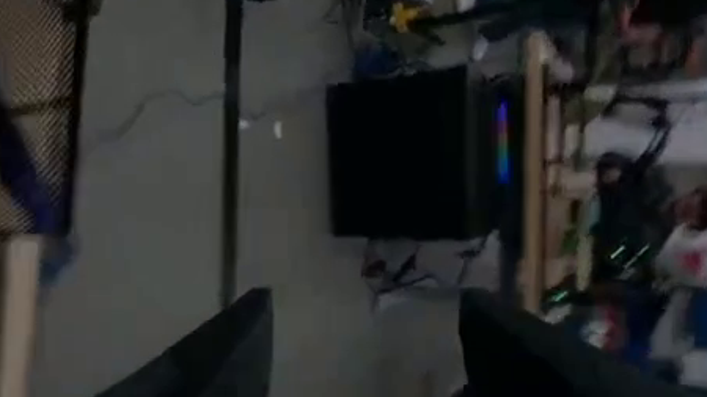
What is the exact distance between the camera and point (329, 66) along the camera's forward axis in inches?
80.77

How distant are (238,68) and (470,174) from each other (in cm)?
88.5

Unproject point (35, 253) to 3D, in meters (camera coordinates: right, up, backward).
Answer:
(-0.261, -0.045, -0.395)

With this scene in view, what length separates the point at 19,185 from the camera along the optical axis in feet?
1.26

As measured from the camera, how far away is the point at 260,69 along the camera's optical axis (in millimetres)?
1686

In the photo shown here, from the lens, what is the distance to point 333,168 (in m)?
2.08

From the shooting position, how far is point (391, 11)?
2194 mm

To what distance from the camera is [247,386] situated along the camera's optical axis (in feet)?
0.25

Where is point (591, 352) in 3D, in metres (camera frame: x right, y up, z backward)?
(0.034, -0.022, -0.074)

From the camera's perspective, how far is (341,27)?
2.14 meters

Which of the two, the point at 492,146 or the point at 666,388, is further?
the point at 492,146

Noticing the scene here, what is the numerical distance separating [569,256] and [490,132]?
694 millimetres

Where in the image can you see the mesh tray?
[30,74]

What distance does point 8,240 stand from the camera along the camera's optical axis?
377 mm

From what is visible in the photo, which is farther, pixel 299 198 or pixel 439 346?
pixel 439 346

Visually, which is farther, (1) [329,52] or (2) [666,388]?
(1) [329,52]

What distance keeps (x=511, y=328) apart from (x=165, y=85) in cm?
141.7

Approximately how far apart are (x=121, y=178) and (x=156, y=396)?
1.30 metres
